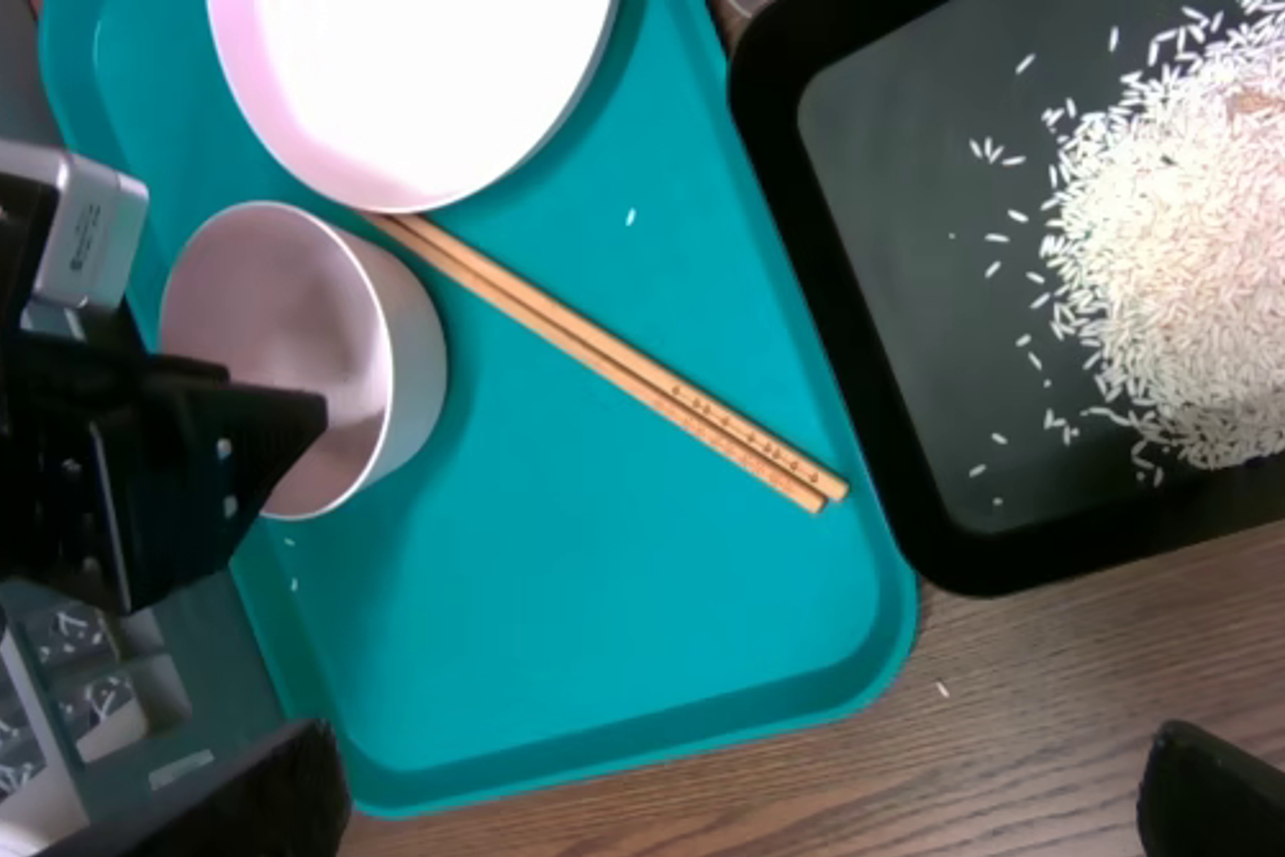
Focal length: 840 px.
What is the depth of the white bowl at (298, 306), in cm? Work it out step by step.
Actual size ≈ 11.6 cm
Edge pixels: (223, 210), (389, 473)
Size in the image = √((389 − 223)² + (473 − 210)²) = 311 px
Distance from the camera = focal length × actual size ÷ size in the image = 840 × 11.6 ÷ 311 = 31.3 cm
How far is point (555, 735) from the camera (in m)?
0.354
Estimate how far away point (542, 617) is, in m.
0.347
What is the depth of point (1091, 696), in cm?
27.8
